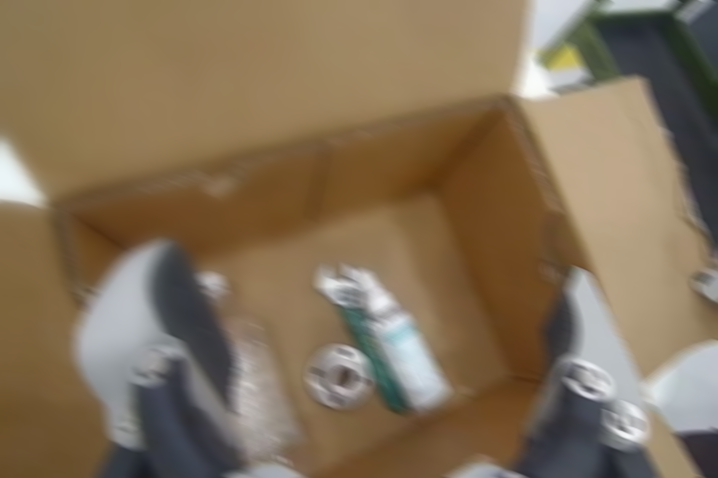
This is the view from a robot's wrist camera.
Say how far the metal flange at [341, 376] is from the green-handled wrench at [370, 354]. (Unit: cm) 3.3 cm
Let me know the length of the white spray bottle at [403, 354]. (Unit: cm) 13.5 cm
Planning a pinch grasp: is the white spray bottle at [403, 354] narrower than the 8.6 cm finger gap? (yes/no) yes
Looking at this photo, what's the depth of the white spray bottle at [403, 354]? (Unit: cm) 32.9 cm
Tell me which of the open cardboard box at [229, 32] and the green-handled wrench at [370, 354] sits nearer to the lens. the open cardboard box
